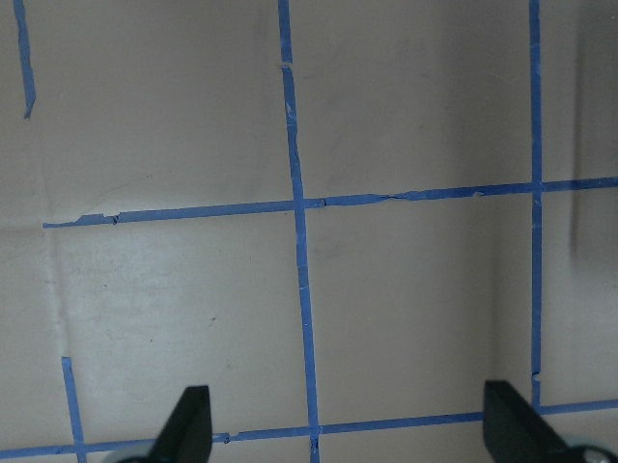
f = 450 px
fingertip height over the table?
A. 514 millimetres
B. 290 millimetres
B. 290 millimetres

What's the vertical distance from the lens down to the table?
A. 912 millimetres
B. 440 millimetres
B. 440 millimetres

